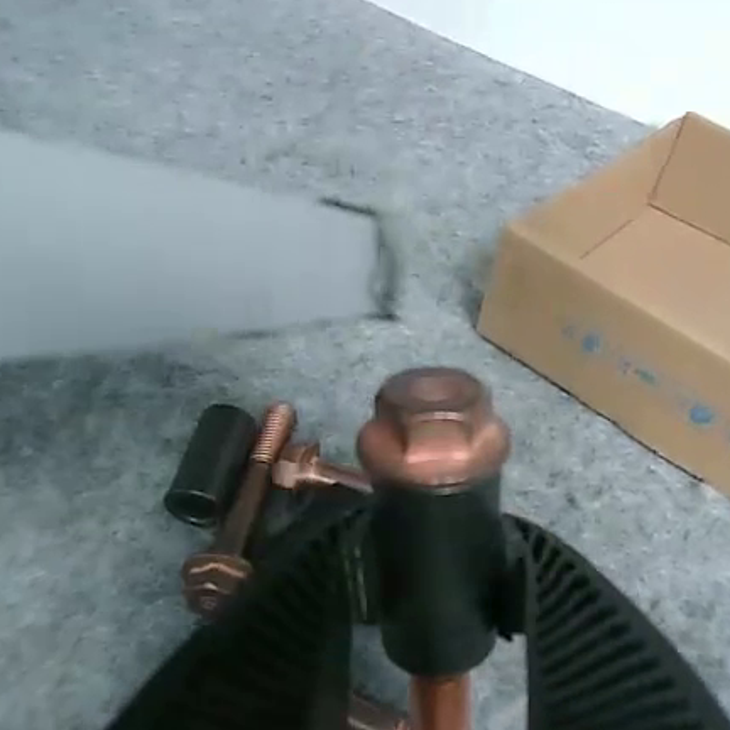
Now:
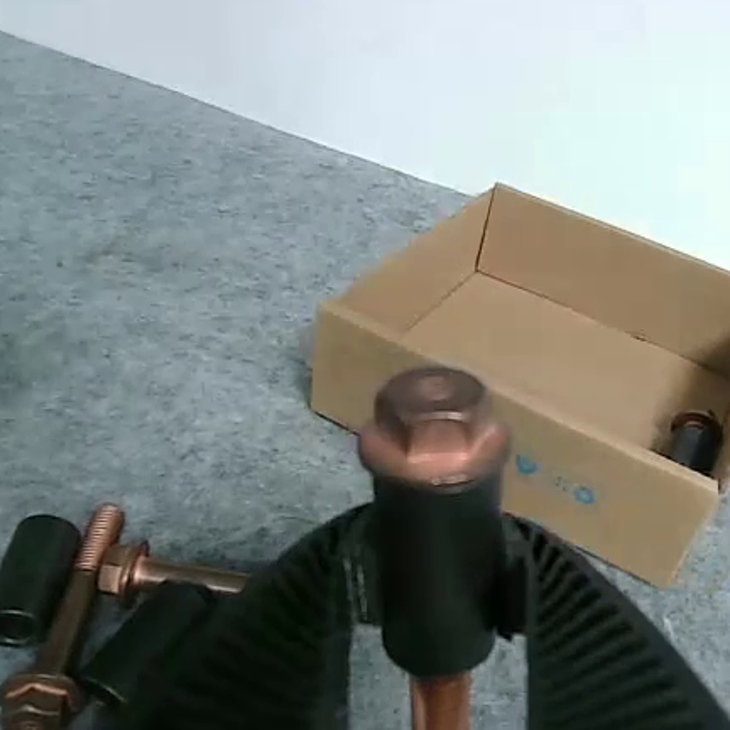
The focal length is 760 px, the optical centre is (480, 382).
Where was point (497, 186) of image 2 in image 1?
[688, 116]
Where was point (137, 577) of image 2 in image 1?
[309, 475]
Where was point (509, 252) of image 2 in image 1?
[688, 186]
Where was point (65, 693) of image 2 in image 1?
[243, 576]
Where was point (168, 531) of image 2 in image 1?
[336, 435]
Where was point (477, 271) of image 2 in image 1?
[650, 205]
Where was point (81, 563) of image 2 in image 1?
[258, 455]
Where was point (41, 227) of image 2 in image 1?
[226, 124]
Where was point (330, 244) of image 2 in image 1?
[499, 163]
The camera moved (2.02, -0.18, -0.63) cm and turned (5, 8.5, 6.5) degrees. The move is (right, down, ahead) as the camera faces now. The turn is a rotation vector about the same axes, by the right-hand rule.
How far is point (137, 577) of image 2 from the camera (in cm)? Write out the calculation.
Same point in image 1: (309, 475)
Lens distortion: small
Without the rotation = (309, 475) rotated by (-5, -8.5, -6.5) degrees = (198, 576)
Shift in x = 198 − 137 = 61 px
Pixels from centre = 198 − 480 = -282 px
Depth = (focal length × move right − pixels from centre × move ahead) ÷ shift = (760 × 2.02 − (-282) × (-0.63)) ÷ 61 = (1535.2 − 177.66) ÷ 61 = 1357.54 ÷ 61 = 22.3 cm
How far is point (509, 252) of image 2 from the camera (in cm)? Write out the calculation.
Same point in image 1: (688, 186)
Lens distortion: small
Without the rotation = (688, 186) rotated by (-5, -8.5, -6.5) degrees = (550, 245)
Shift in x = 550 − 509 = 41 px
Pixels from centre = 550 − 480 = 70 px
Depth = (focal length × move right − pixels from centre × move ahead) ÷ shift = (760 × 2.02 − 70 × (-0.63)) ÷ 41 = (1535.2 − (-44.1)) ÷ 41 = 1579.3 ÷ 41 = 38.5 cm
